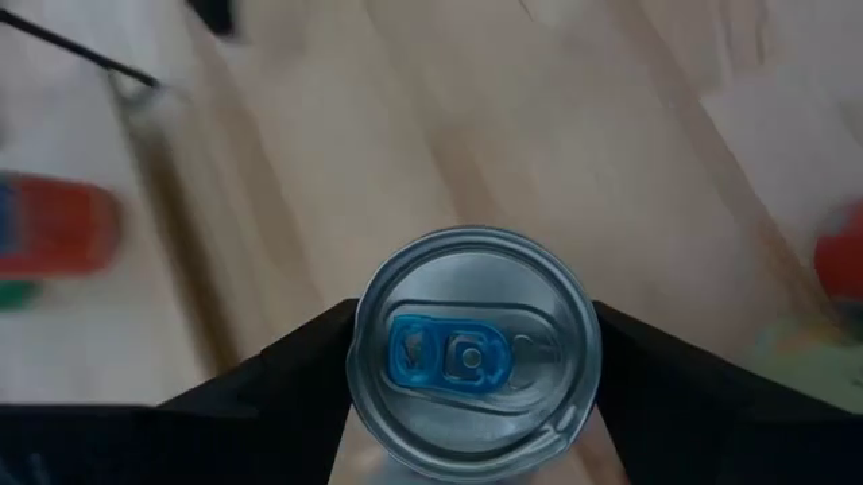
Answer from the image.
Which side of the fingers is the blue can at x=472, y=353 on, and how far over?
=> left by 0.1 in
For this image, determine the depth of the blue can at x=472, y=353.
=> ~3.4 in
